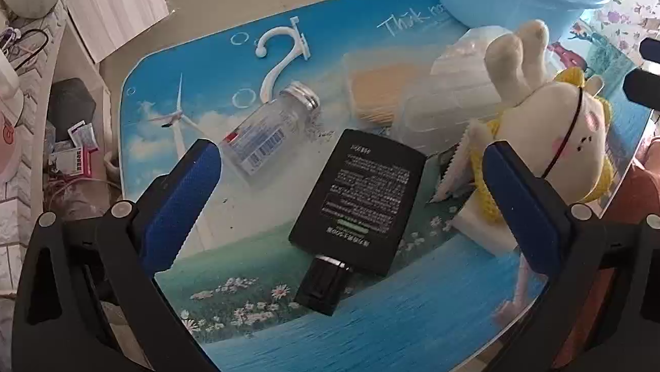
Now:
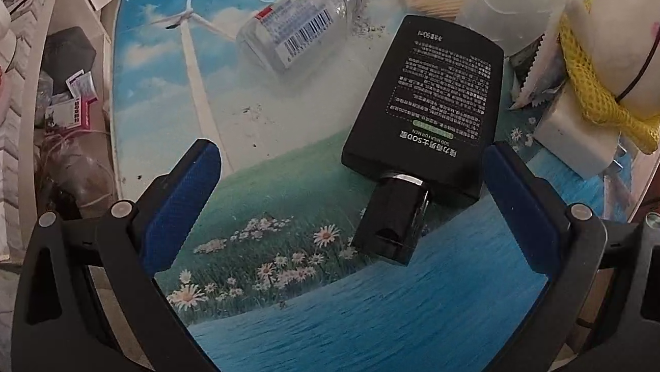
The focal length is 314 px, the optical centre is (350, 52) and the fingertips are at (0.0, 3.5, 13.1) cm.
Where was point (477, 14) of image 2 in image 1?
[402, 128]
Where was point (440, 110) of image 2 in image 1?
[360, 212]
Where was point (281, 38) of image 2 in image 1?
[245, 155]
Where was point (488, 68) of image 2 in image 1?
[406, 174]
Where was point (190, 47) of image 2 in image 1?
[181, 144]
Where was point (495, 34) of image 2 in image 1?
[419, 142]
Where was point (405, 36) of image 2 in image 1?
[339, 151]
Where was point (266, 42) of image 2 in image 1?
[234, 157]
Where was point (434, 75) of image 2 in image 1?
[359, 183]
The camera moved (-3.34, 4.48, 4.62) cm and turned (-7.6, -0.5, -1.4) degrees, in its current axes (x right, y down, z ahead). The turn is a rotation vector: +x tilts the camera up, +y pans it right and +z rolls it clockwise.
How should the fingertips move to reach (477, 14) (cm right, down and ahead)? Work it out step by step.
Same point in image 1: (402, 128)
Lens distortion: too large to triangulate
Depth ≈ 16.0 cm
Right of the camera ≈ 6.9 cm
Down from the camera ≈ -2.1 cm
Offset = (right, down, depth) - fingertips = (6.9, -2.1, 16.0) - (0.0, 3.5, 13.1) = (6.9, -5.6, 2.9) cm
Between the fingers? no
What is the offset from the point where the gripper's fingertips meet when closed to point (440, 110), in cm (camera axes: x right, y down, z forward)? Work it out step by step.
Same point in image 1: (360, 212)
Lens distortion: significant, but it mostly cancels in the depth
Corrected for the turn = (360, 212) rotated by (7.6, 0.5, 1.4) degrees = (359, 163)
Shift in x = 359 - 440 = -81 px
Pixels from centre = 359 - 350 = 9 px
Depth = (focal length * move right - pixels from centre * move ahead) / shift = (314 * (-3.34) - 9 * 4.62) / (-81) = (-1048.76 - 41.58) / (-81) = -1090.34 / (-81) = 13.5 cm
Right of the camera ≈ 4.0 cm
Down from the camera ≈ 2.6 cm
Offset = (right, down, depth) - fingertips = (4.0, 2.6, 13.5) - (0.0, 3.5, 13.1) = (4.0, -0.9, 0.4) cm
Between the fingers? maybe
